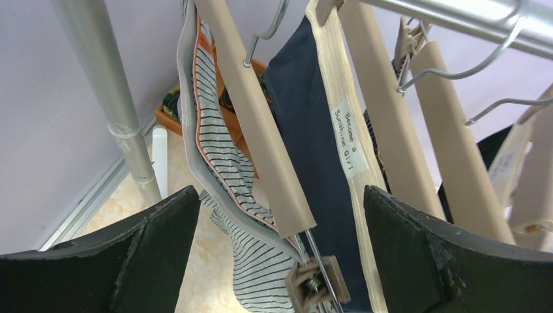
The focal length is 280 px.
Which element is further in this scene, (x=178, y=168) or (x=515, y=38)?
(x=178, y=168)

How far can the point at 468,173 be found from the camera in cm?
18.3

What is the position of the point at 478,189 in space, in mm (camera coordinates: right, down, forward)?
(126, 21, 177)

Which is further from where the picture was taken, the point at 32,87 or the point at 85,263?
the point at 32,87

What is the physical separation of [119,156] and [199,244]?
0.246m

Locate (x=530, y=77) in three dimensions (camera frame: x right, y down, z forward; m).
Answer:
(0.438, -0.138, 0.489)

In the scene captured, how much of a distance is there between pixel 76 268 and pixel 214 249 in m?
0.526

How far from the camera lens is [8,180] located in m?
0.351

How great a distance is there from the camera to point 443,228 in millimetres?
90

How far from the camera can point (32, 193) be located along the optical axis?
0.404 meters

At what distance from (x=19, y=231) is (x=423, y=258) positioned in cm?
56.5

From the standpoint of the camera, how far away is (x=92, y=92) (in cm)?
40.5

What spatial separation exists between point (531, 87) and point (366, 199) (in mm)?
556

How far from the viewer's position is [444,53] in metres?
0.517

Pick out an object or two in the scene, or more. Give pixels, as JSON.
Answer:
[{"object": "striped underwear", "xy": [229, 157]}]

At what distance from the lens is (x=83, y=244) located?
74 millimetres

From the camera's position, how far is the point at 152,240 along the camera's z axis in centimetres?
9.4
